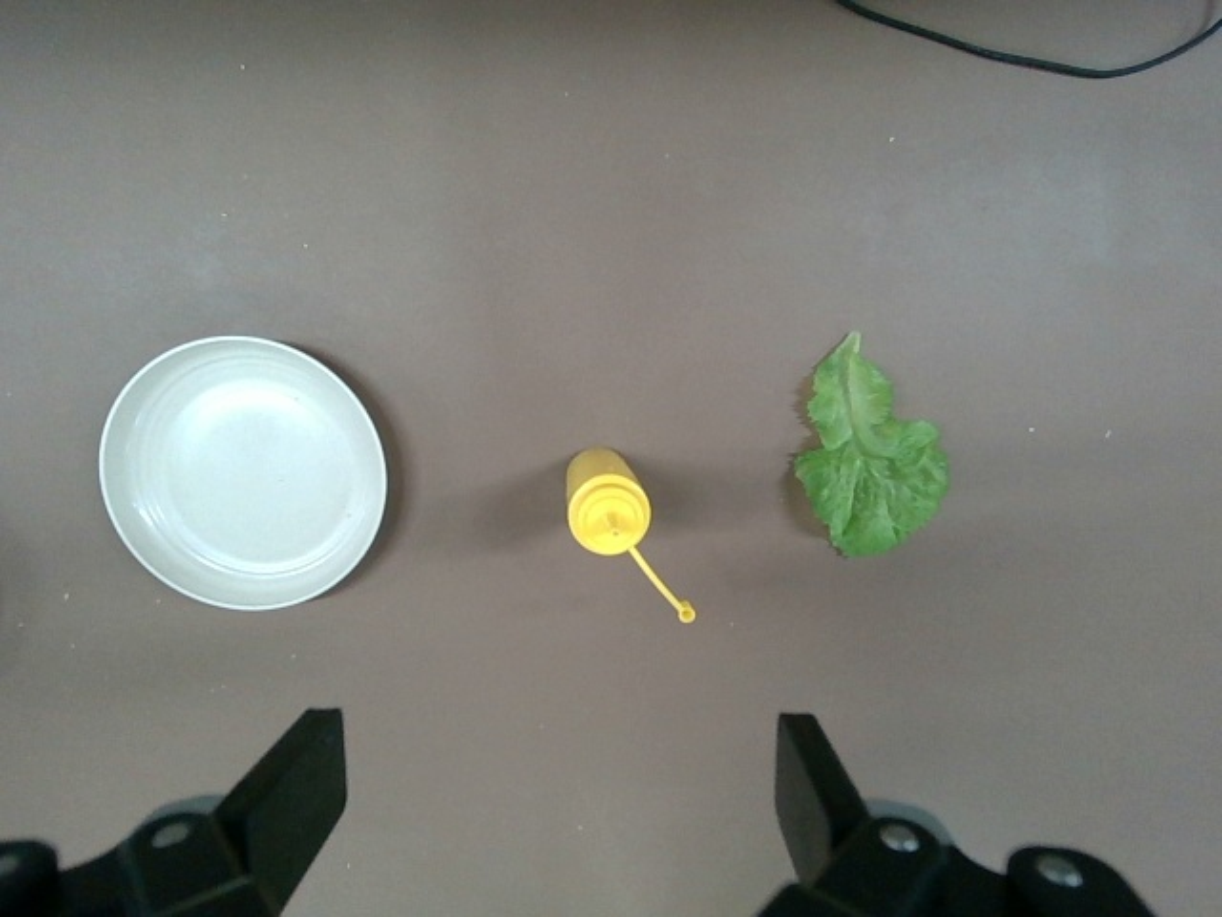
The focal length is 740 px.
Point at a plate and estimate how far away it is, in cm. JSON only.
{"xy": [239, 457], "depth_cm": 53.8}
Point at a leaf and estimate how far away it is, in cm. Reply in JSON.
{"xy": [875, 476], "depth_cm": 56.6}
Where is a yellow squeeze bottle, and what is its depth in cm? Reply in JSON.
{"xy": [608, 505], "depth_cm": 41.6}
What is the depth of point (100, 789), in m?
0.58
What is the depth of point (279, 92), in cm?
50.8
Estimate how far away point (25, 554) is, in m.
0.55
